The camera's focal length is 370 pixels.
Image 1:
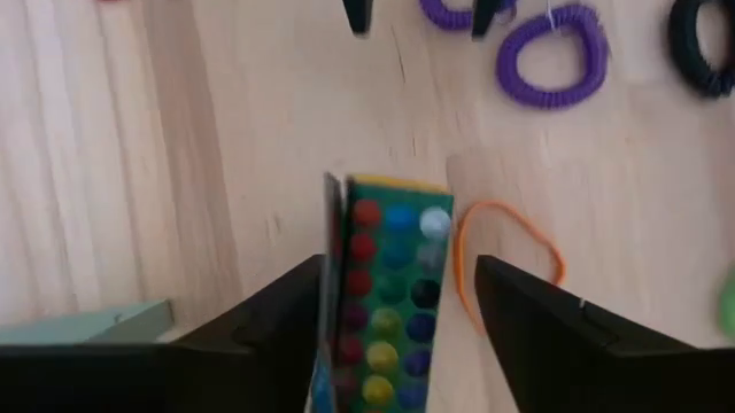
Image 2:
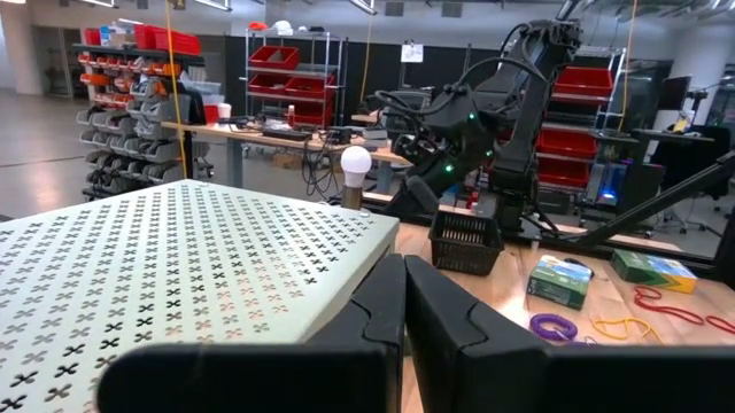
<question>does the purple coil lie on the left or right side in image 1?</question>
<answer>right</answer>
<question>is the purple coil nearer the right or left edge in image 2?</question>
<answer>right</answer>
